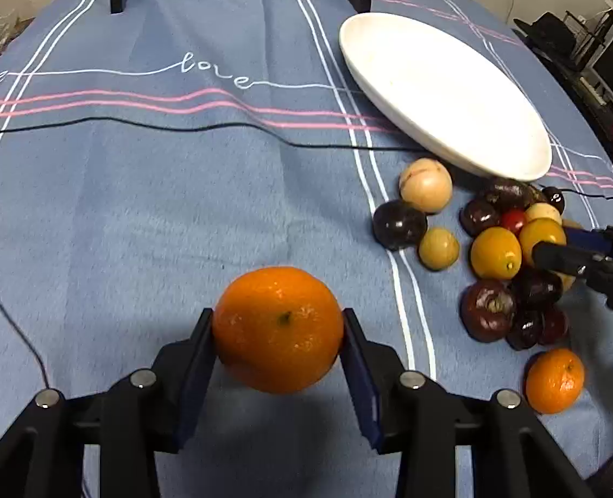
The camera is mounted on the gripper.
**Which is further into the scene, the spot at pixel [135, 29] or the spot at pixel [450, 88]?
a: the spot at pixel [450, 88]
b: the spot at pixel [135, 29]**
a

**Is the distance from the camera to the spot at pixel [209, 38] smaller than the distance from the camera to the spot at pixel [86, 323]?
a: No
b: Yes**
a

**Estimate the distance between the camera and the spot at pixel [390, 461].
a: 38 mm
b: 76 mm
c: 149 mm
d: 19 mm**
c

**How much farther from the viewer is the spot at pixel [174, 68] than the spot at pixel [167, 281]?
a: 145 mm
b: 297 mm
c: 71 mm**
c

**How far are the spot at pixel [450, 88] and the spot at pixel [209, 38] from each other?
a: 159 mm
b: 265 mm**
b

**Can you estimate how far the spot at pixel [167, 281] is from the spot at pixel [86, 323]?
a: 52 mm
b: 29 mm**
a

